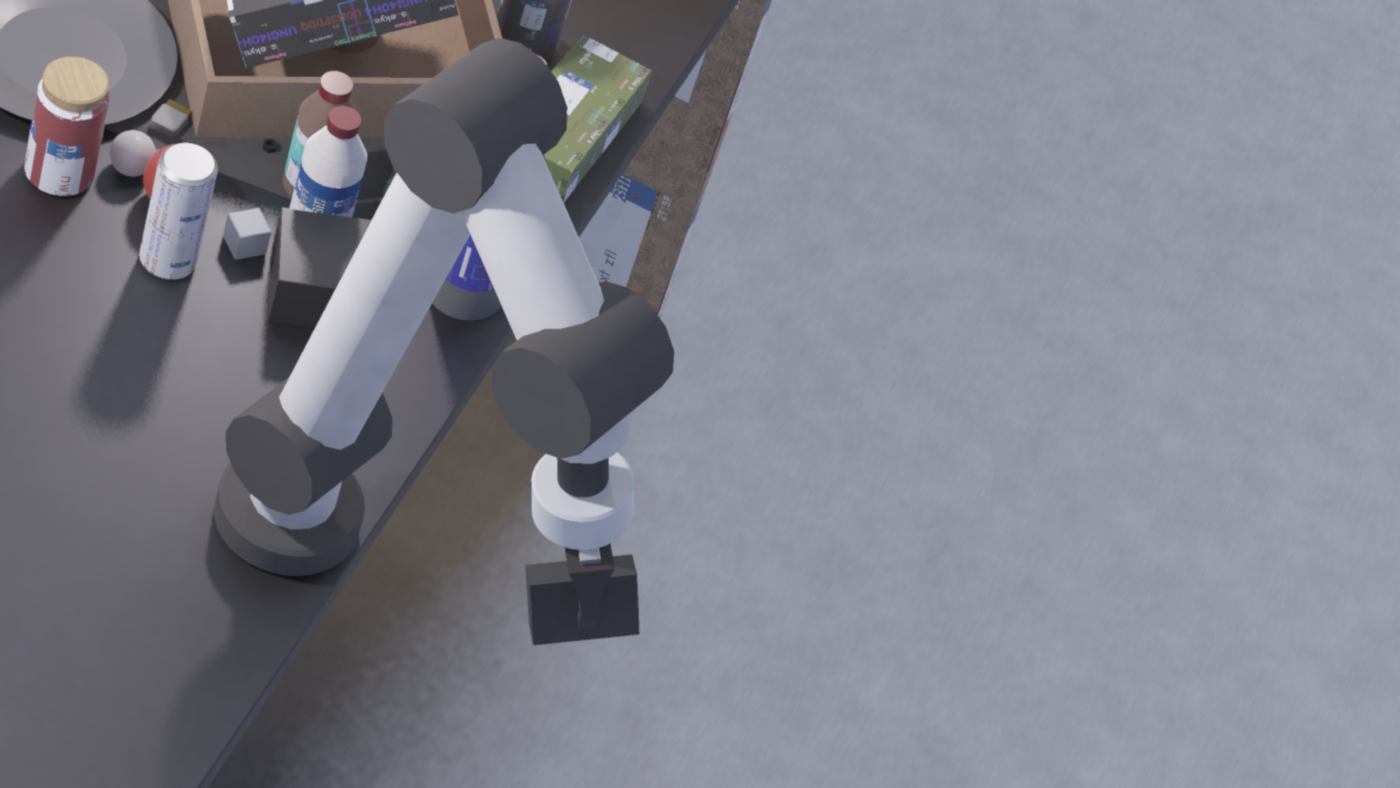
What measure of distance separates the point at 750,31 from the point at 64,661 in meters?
1.294

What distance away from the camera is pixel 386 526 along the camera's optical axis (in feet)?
15.164

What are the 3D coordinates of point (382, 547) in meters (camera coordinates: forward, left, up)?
(4.601, 0.356, -0.172)

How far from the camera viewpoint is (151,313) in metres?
3.755

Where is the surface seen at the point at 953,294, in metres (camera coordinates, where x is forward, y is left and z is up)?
(5.084, -0.314, 0.123)

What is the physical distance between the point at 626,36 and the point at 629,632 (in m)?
0.910

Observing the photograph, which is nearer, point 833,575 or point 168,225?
point 168,225

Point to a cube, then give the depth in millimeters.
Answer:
(247, 233), 3805 millimeters

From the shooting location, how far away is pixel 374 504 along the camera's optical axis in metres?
3.671

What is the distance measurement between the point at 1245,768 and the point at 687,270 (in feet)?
2.998

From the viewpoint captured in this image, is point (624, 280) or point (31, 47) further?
point (624, 280)

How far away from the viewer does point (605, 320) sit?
10.421 feet

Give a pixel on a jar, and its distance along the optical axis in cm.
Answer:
(67,126), 374.7 cm

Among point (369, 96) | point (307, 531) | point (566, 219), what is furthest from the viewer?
point (369, 96)

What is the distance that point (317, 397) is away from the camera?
3449mm

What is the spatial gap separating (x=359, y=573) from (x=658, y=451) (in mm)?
422

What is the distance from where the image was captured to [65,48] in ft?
12.936

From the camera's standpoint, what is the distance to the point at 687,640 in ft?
15.156

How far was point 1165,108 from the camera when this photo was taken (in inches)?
212.88
